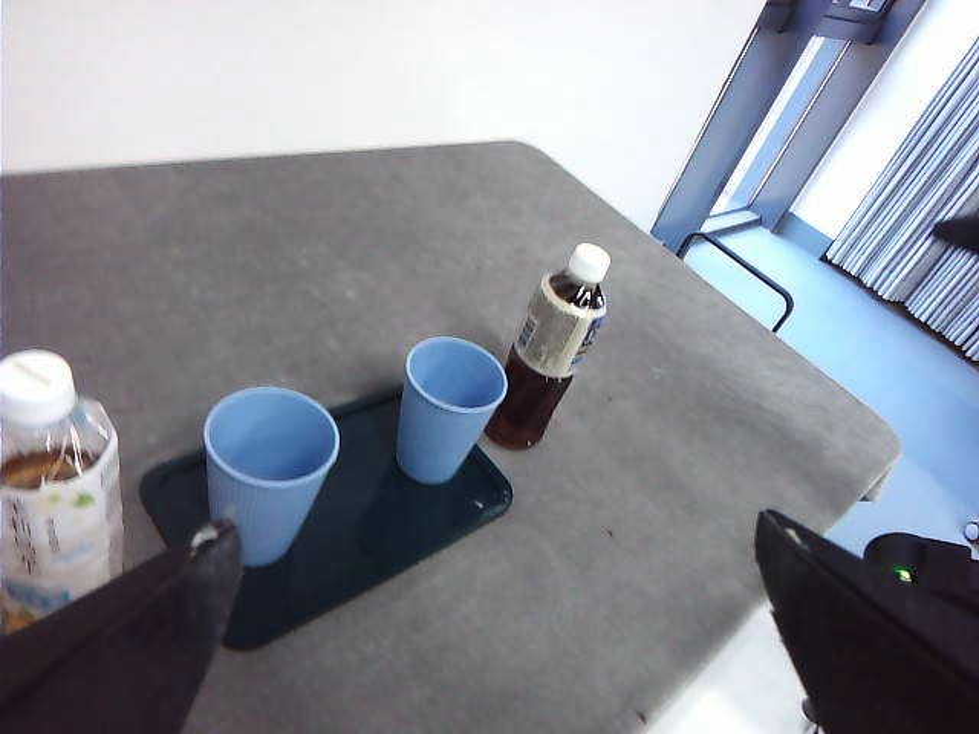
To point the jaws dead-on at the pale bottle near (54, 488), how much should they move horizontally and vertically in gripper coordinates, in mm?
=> left: 204 mm, then down: 91 mm
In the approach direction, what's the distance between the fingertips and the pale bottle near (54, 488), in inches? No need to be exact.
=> 7 in
